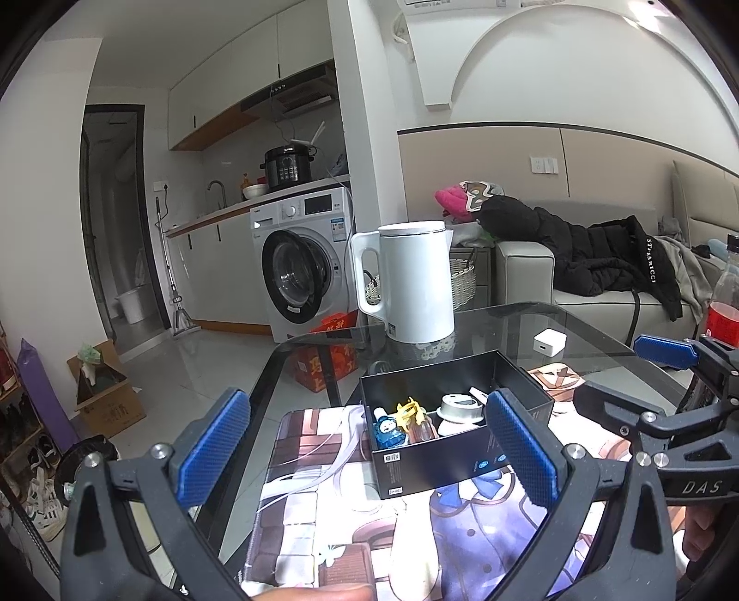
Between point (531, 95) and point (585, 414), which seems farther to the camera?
point (531, 95)

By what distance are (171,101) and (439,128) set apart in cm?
246.8

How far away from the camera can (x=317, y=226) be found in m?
1.311

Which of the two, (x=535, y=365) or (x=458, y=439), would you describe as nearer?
(x=458, y=439)

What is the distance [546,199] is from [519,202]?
504 millimetres

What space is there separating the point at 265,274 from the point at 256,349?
1.610ft

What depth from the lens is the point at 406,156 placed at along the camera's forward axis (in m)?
1.579

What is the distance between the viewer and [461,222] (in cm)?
131.8

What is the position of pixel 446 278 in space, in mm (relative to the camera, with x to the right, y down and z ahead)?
(154, -57, 534)

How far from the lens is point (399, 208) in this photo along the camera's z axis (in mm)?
1532

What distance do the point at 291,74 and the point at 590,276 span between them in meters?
1.920

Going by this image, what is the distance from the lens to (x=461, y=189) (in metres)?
1.389

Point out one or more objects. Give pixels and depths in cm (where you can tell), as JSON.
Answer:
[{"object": "white kettle", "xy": [414, 287], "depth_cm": 51.6}, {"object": "white round case", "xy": [460, 407], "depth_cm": 28.9}, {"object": "yellow clip", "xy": [409, 410], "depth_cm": 29.9}, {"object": "blue toy", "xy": [386, 429], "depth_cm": 27.4}, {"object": "small white charger cube", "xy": [548, 343], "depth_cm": 41.1}, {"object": "red-labelled bottle", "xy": [723, 301]}]

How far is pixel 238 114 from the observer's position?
165.0cm

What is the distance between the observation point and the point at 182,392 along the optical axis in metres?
1.233

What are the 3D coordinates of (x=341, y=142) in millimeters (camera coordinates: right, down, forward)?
(-177, -1132, 1706)

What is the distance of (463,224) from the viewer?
129.5 cm

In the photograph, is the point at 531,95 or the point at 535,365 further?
the point at 531,95
